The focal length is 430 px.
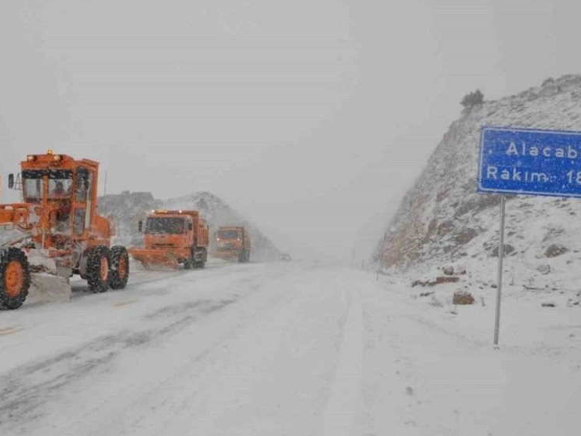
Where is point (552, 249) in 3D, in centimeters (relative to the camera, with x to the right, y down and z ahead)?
(795, 97, 1397)

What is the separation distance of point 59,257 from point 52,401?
6934 mm

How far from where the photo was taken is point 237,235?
105 feet

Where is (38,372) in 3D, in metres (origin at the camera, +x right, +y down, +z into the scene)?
(-2.56, 1.56, 4.08)

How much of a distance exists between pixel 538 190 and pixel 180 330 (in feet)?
18.8

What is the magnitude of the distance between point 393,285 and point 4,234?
103 feet

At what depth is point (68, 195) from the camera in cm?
1004

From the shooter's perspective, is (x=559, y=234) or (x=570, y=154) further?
(x=559, y=234)

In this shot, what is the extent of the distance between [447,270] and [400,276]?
248 inches

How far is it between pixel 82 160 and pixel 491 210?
17712 mm

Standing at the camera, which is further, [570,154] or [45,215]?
[45,215]

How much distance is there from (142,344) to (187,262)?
50.2ft

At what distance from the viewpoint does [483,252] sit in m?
17.0

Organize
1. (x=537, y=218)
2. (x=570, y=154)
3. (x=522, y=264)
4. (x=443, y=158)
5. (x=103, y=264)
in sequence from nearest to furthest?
(x=570, y=154)
(x=103, y=264)
(x=522, y=264)
(x=537, y=218)
(x=443, y=158)

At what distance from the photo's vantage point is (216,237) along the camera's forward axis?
107 feet

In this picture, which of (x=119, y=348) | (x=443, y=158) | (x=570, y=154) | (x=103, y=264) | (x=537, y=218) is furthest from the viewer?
(x=443, y=158)

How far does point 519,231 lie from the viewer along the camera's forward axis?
16218mm

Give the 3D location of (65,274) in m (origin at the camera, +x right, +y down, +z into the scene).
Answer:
(-5.47, 1.36, 9.85)

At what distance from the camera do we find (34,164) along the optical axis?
391 inches

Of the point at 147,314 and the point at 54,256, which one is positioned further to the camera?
the point at 54,256

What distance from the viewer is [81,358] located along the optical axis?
15.1ft

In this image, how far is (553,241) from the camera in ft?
47.1

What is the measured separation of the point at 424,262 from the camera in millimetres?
21319
